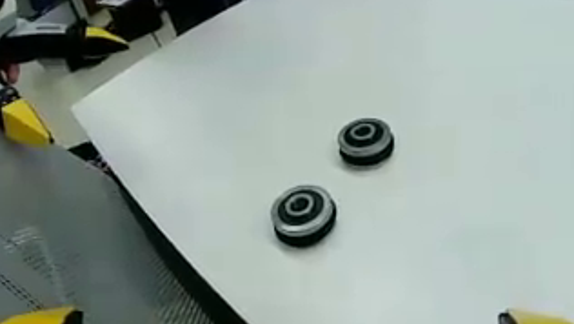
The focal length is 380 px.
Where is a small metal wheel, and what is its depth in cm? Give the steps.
Position in the image: (304, 215)
Edge pixels: (271, 216), (335, 216)
Span in the image = 335 - 271 = 64 px
Physical span: about 4.2 cm
Distance = focal length * physical span / span in the image = 380 * 4.2 / 64 = 24.9 cm
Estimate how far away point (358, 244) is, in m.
0.235
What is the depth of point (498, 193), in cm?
22.6
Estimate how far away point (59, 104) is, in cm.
299.5
